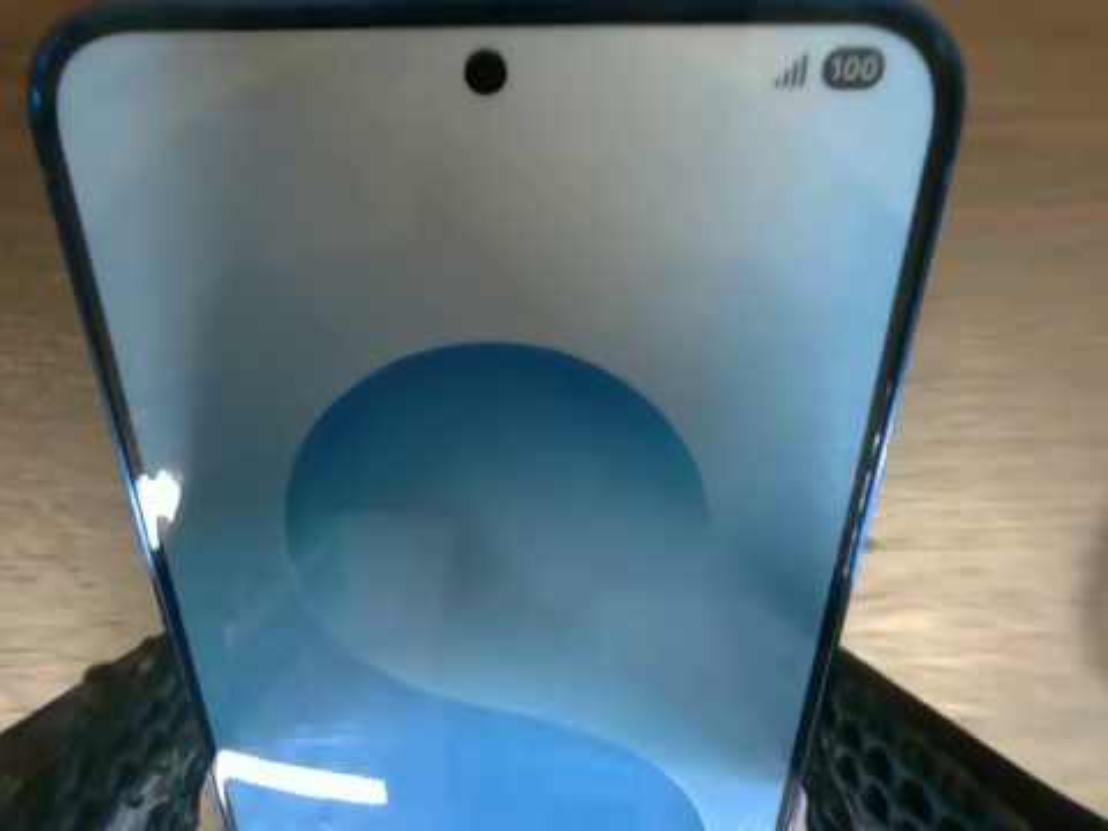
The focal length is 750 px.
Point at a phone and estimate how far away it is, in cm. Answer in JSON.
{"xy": [499, 245], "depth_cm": 6.2}
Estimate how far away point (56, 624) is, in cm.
14.9
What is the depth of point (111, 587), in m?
0.147
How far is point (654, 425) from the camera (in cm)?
6.9
